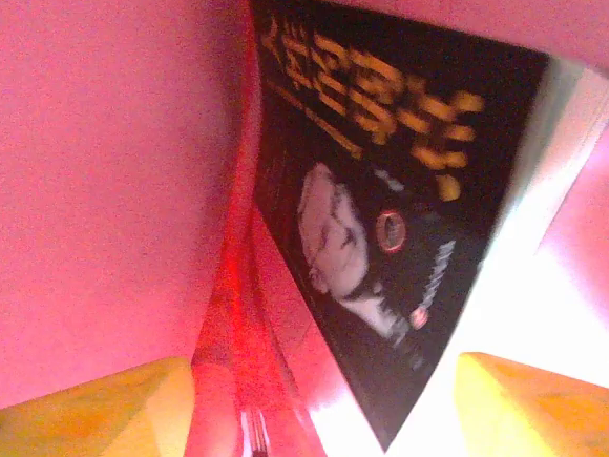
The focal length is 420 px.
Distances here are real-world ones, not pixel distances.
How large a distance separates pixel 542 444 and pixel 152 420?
0.063m

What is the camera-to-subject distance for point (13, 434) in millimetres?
62

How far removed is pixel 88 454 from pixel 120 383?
0.070ft

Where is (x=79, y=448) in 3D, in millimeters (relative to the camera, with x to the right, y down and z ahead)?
(-32, 31, 59)

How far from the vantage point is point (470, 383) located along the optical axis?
0.271 ft

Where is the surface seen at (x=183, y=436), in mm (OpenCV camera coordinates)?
(-26, 45, 89)

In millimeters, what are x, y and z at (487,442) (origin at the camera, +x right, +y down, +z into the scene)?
(34, 40, 76)

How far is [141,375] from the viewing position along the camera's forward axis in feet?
0.268

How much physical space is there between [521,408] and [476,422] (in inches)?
0.73

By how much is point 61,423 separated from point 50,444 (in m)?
0.011

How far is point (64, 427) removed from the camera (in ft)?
0.230

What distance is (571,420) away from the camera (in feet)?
0.216

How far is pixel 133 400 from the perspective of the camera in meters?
0.071

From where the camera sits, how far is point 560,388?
0.071 metres

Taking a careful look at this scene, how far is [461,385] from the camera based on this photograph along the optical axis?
3.49 inches

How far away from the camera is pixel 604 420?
6.3 cm
